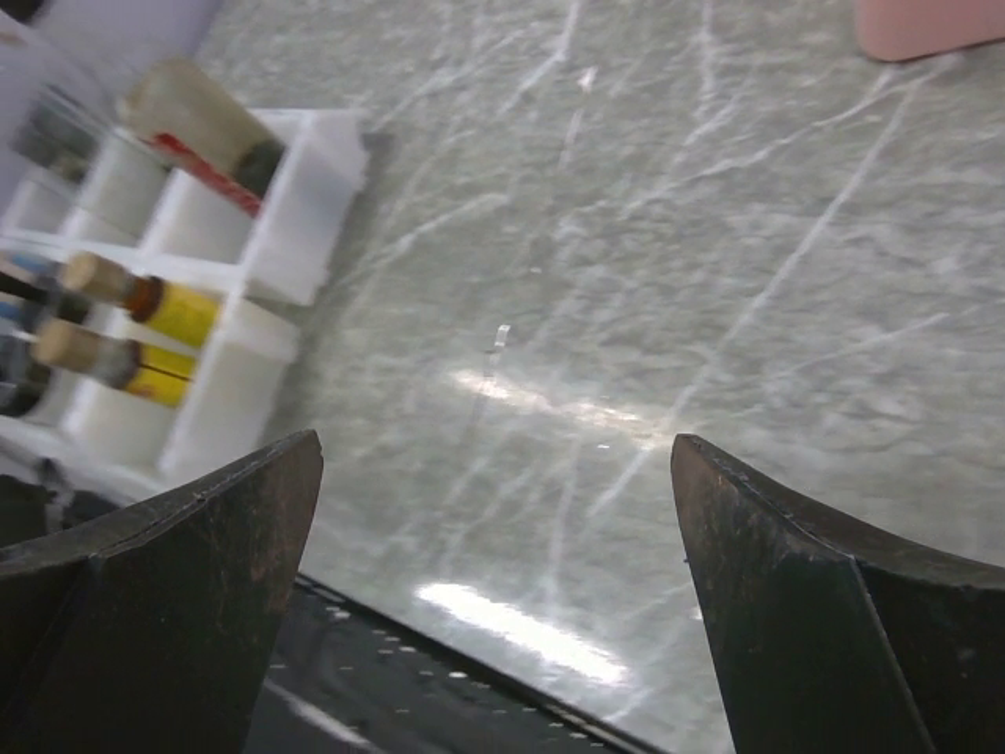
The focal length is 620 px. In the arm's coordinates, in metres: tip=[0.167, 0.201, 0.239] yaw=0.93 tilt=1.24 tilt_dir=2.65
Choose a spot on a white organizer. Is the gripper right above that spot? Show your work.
White organizer: at (280, 242)
Where the gripper would land: (674, 531)
Offset right in the image: about -0.264 m
Offset up in the image: about 0.215 m
Image right, in the arm's axes = (cos(yaw), sin(yaw)) = (cos(0.93), sin(0.93)) = (0.598, 0.802)
Image up, in the arm's axes = (-sin(yaw), cos(yaw)) = (-0.802, 0.598)
Move = offset right * image right + offset up * image up = -0.264 * (0.598, 0.802) + 0.215 * (-0.802, 0.598) = (-0.330, -0.083) m
Target = tip + move = (0.167, 0.201) + (-0.330, -0.083) = (-0.163, 0.118) m
Distance to move = sqrt((-0.330)^2 + (-0.083)^2) = 0.340 m
Lined up (within 0.02 m)? 0.340 >= 0.02, so no
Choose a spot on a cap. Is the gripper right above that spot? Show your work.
Cap: at (91, 275)
Where the gripper would land: (674, 531)
Offset right in the image: about -0.323 m
Offset up in the image: about 0.155 m
Image right, in the arm's axes = (cos(yaw), sin(yaw)) = (cos(0.93), sin(0.93)) = (0.598, 0.802)
Image up, in the arm's axes = (-sin(yaw), cos(yaw)) = (-0.802, 0.598)
Move = offset right * image right + offset up * image up = -0.323 * (0.598, 0.802) + 0.155 * (-0.802, 0.598) = (-0.317, -0.166) m
Target = tip + move = (0.167, 0.201) + (-0.317, -0.166) = (-0.150, 0.035) m
Distance to move = sqrt((-0.317)^2 + (-0.166)^2) = 0.358 m
Lined up (within 0.02 m)? 0.358 >= 0.02, so no
